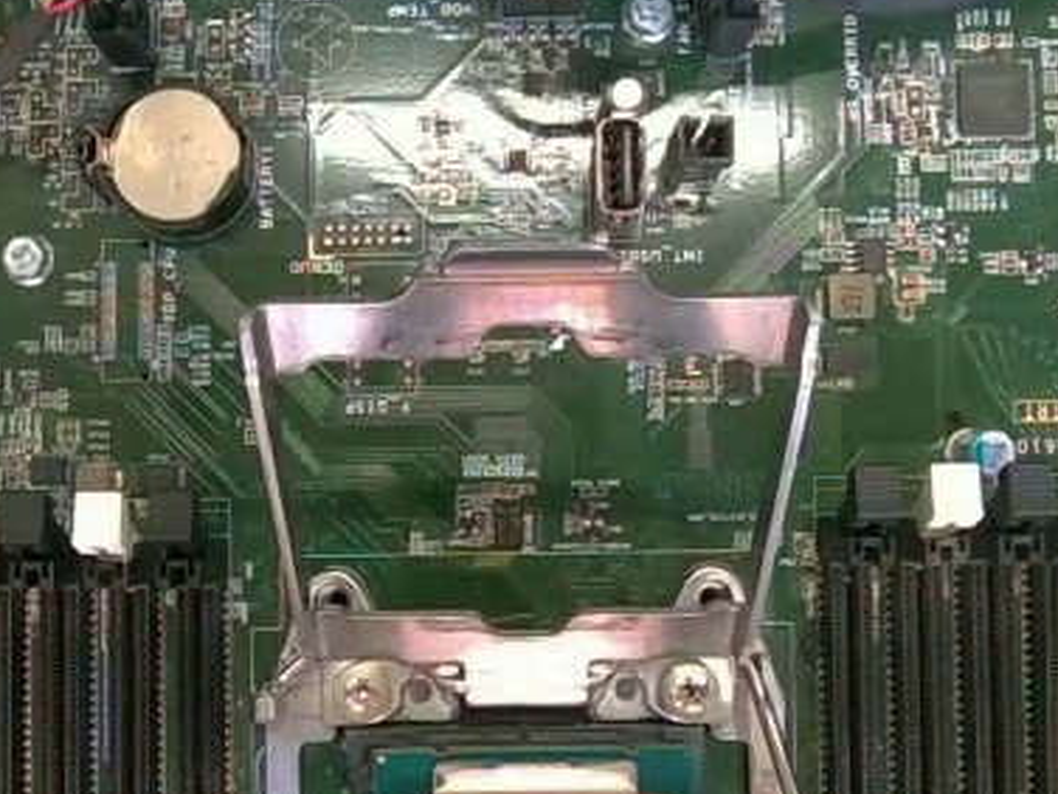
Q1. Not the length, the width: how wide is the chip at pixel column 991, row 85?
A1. 11 millimetres

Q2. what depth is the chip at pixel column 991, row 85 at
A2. 167 millimetres

